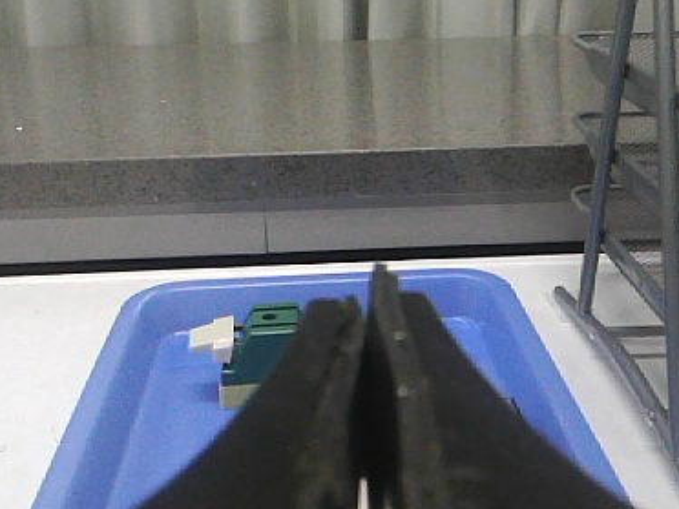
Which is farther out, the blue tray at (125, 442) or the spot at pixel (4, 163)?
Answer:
My answer is the spot at pixel (4, 163).
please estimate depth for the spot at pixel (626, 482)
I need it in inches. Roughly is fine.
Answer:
I'd say 19in.
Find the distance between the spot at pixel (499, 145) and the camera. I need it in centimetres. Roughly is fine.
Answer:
Somewhere near 73cm.
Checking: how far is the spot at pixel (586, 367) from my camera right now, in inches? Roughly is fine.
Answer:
The spot at pixel (586, 367) sits about 23in away.
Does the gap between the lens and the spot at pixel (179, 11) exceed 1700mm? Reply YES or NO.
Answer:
NO
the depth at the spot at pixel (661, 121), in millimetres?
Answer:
Around 436mm.
